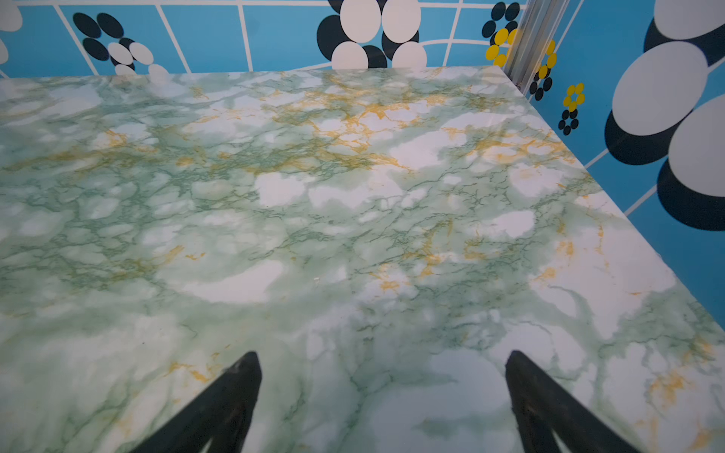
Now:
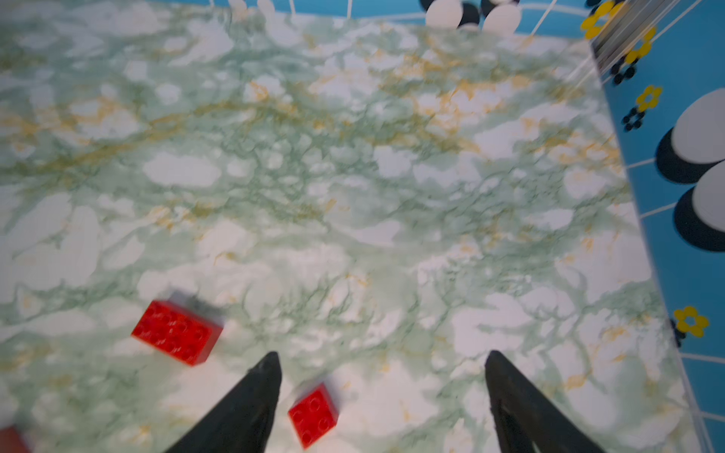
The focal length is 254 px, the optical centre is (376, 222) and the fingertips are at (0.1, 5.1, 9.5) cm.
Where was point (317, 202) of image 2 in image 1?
[153, 253]
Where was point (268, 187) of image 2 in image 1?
[77, 244]
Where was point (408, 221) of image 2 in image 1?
[296, 258]
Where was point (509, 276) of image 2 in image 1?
[465, 317]
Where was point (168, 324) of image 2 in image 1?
out of view
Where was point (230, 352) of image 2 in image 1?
out of view
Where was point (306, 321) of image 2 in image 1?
out of view
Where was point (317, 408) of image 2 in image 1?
out of view
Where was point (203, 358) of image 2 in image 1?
out of view
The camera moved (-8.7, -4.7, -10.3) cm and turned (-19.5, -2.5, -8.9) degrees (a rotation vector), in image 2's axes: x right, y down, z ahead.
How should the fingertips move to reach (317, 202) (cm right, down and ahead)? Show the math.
Match in image 1: (153, 253)
Lens distortion: small
Without the rotation = (153, 253) rotated by (19.5, 2.5, 8.9) degrees = (168, 132)
Parallax in x = 168 - 317 = -149 px
Pixels from centre = 168 - 376 = -208 px
Depth = (focal length * move right - pixels from centre * move ahead) / parallax = (254 * (-8.7) - (-208) * (-10.3)) / (-149) = (-2209.8 - 2142.4) / (-149) = -4352.2 / (-149) = 29.2 cm
Right of the camera = (x - centre x) * depth / focal length = (317 - 376) * 29.2 / 254 = -6.8 cm
Down from the camera = (y - centre y) * depth / focal length = (202 - 222) * 29.2 / 254 = -2.3 cm
Offset = (right, down, depth) - fingertips = (-6.8, -2.3, 29.2) - (0.1, 5.1, 9.5) = (-6.9, -7.4, 19.7) cm
Between the fingers? no
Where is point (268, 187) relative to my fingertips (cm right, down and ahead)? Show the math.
Match in image 1: (77, 244)
Lens distortion: small
Without the rotation = (77, 244) rotated by (19.5, 2.5, 8.9) degrees = (92, 110)
Parallax in x = 92 - 268 = -176 px
Pixels from centre = 92 - 376 = -284 px
Depth = (focal length * move right - pixels from centre * move ahead) / parallax = (254 * (-8.7) - (-284) * (-10.3)) / (-176) = (-2209.8 - 2925.2) / (-176) = -5135 / (-176) = 29.2 cm
Right of the camera ≈ -12.5 cm
Down from the camera ≈ -3.7 cm
Offset = (right, down, depth) - fingertips = (-12.5, -3.7, 29.2) - (0.1, 5.1, 9.5) = (-12.6, -8.8, 19.7) cm
Between the fingers? no
